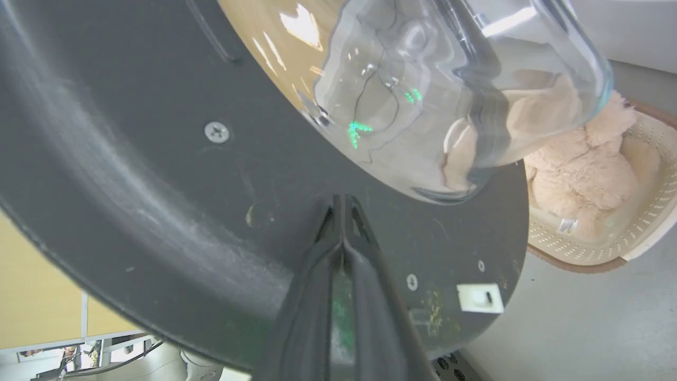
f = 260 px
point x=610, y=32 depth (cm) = 34.5
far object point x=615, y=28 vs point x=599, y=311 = point x=599, y=311
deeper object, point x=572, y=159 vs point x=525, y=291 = point x=525, y=291
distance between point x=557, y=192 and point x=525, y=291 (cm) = 23.2
